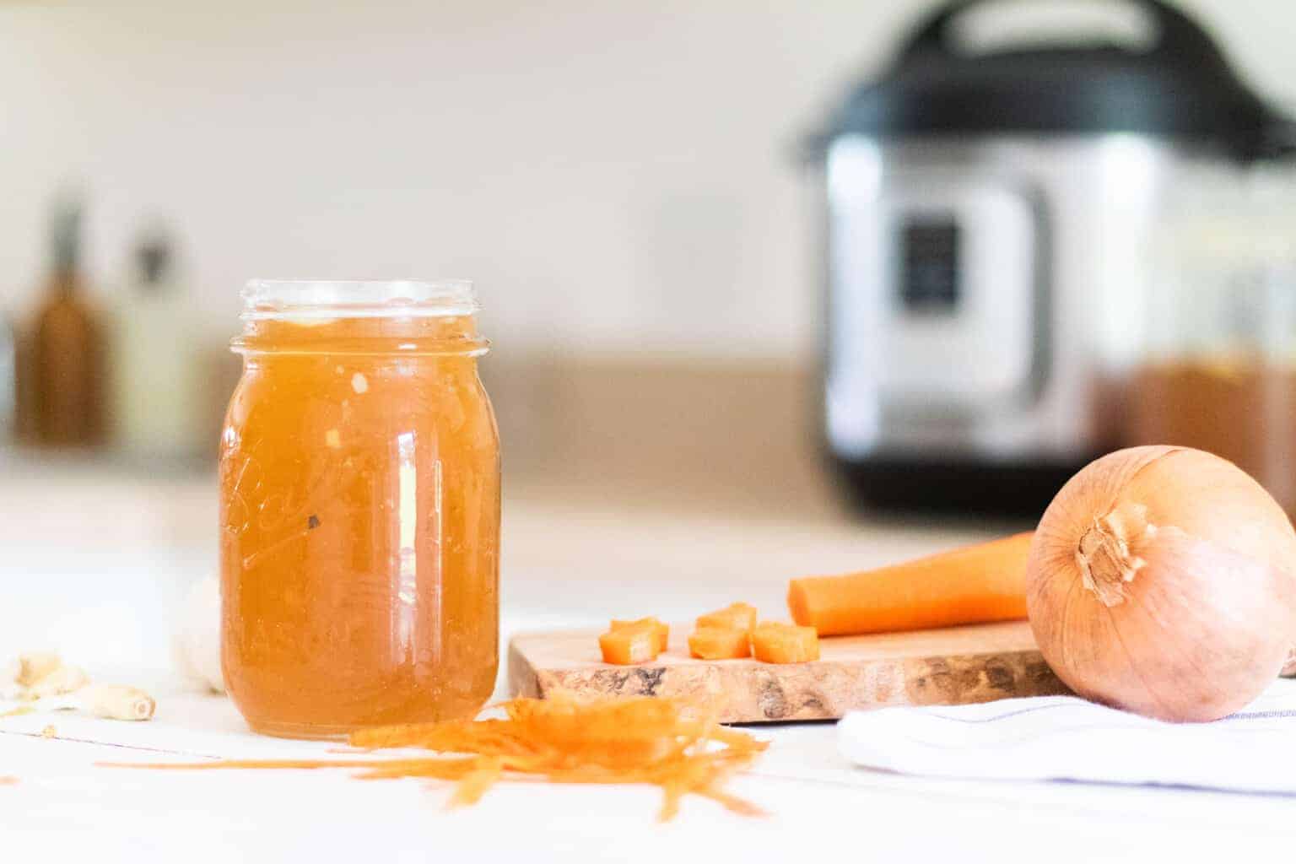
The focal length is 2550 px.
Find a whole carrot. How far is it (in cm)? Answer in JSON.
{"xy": [918, 591], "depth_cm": 85.4}
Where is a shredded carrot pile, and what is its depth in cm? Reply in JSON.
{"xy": [555, 752], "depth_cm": 72.4}
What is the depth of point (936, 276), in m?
1.36
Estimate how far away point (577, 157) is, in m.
1.81
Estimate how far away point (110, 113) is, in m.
2.08
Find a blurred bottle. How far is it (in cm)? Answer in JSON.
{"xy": [64, 350], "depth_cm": 196.2}
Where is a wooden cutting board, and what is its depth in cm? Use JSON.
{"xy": [800, 683], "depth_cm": 79.3}
